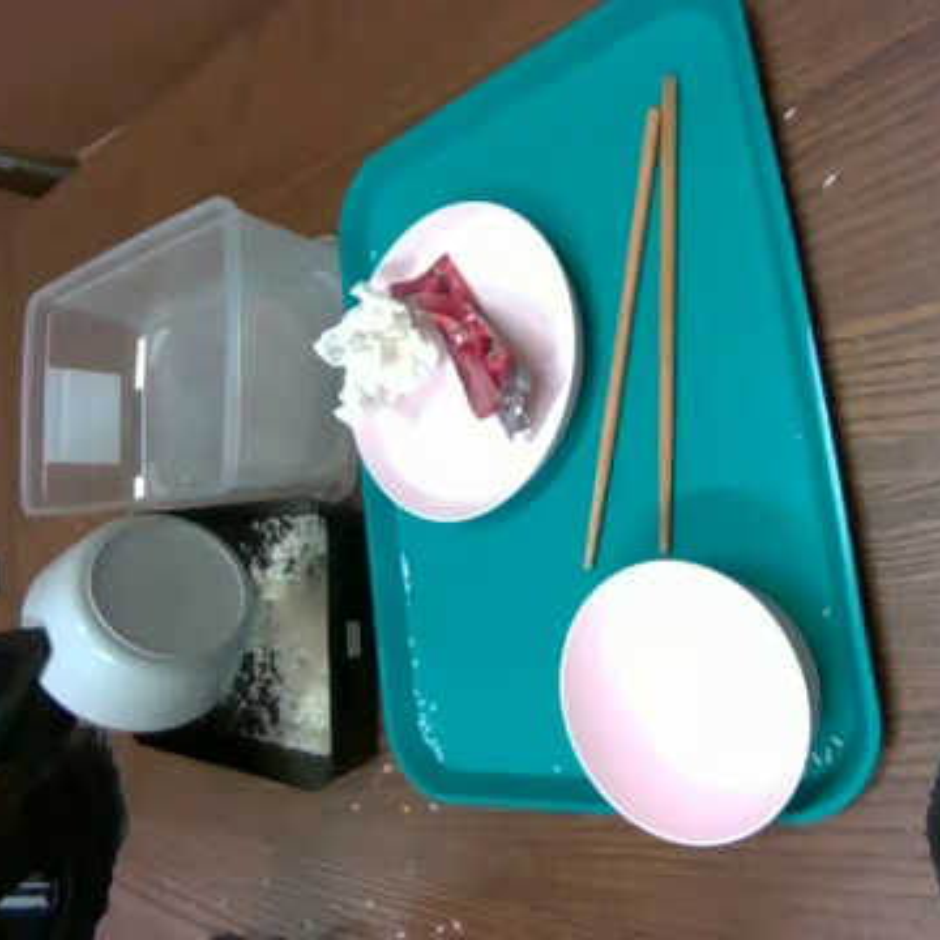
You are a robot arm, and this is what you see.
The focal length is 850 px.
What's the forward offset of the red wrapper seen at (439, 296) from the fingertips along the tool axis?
42.9 centimeters

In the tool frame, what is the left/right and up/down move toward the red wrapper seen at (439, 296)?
Left: 5.2 centimeters and down: 4.6 centimeters

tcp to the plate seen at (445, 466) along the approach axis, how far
39.6 centimeters

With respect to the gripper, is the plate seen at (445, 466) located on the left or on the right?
Left

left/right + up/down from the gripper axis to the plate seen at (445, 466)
Left: 5.0 centimeters and down: 14.3 centimeters

